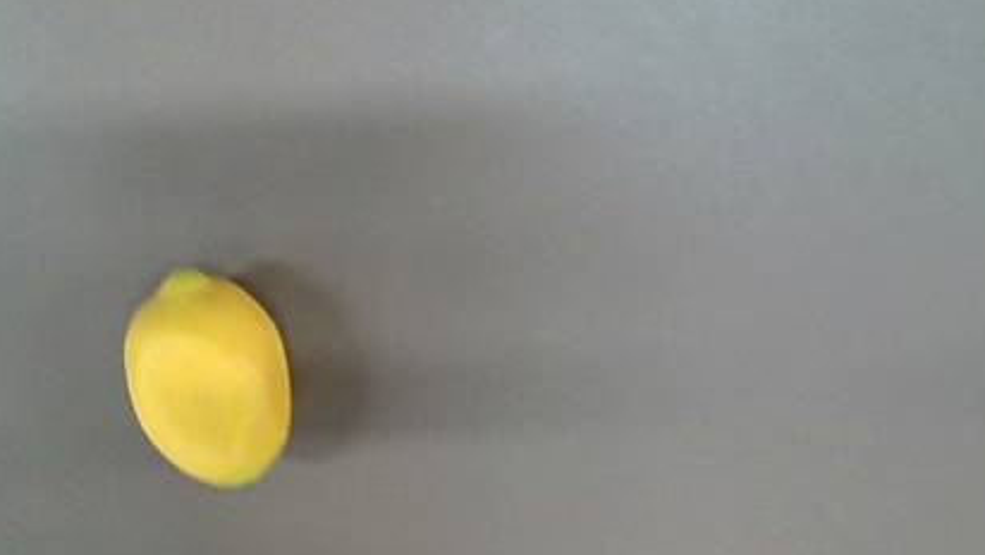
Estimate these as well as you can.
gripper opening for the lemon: 62 mm
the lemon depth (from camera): 360 mm
